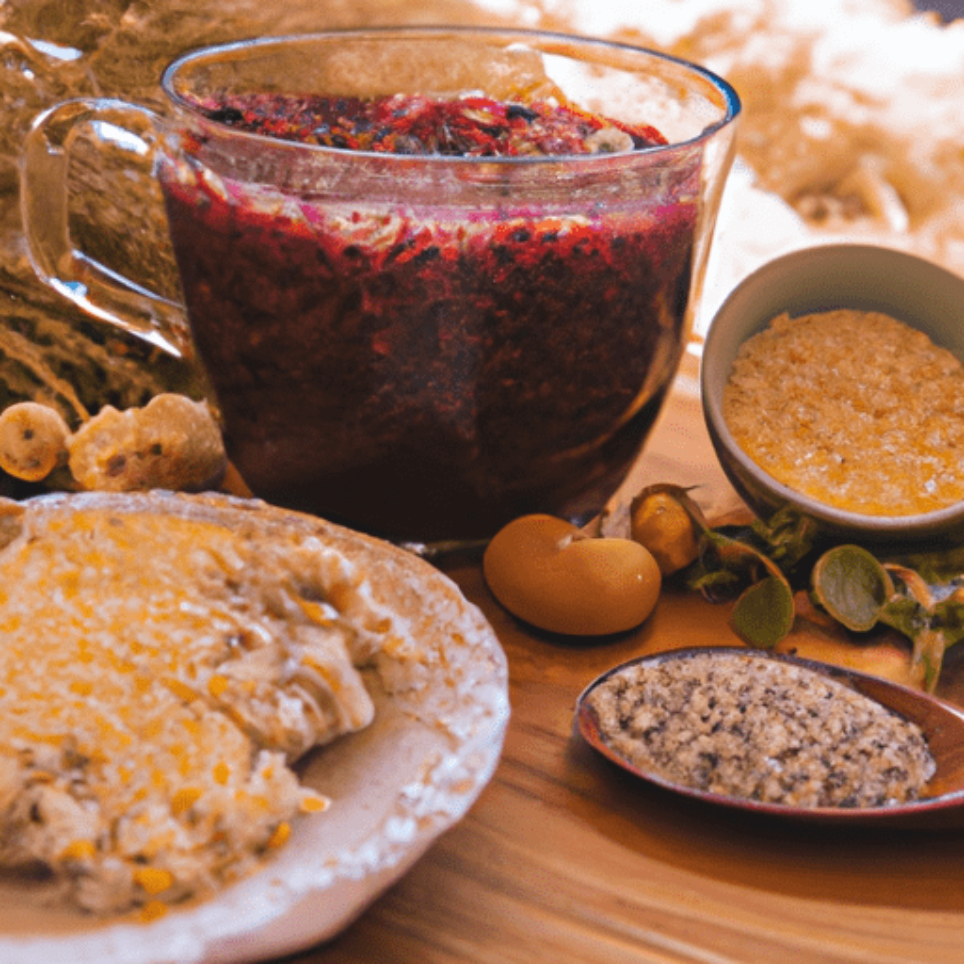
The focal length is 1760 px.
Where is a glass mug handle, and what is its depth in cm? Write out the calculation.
Pixel: (57, 230)
Opposite edges: (59, 104), (130, 334)
Apparent span = sqrt((130 - 59)^2 + (334 - 104)^2) = 241 px
Physical span: about 4.2 cm
Distance = focal length * physical span / apparent span = 1760 * 4.2 / 241 = 30.7 cm
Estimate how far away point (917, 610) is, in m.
0.296
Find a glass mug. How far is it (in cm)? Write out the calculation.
Pixel: (417, 272)
Opposite edges: (27, 232), (693, 300)
Apparent span = sqrt((693 - 27)^2 + (300 - 232)^2) = 669 px
Physical span: about 11.2 cm
Distance = focal length * physical span / apparent span = 1760 * 11.2 / 669 = 29.5 cm
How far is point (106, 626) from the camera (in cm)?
24.9
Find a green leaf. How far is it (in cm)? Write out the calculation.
Pixel: (851, 586)
Opposite edges: (827, 550), (876, 624)
Apparent span = sqrt((876 - 827)^2 + (624 - 550)^2) = 89 px
Physical span: about 1.5 cm
Distance = focal length * physical span / apparent span = 1760 * 1.5 / 89 = 29.7 cm
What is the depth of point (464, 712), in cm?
24.9
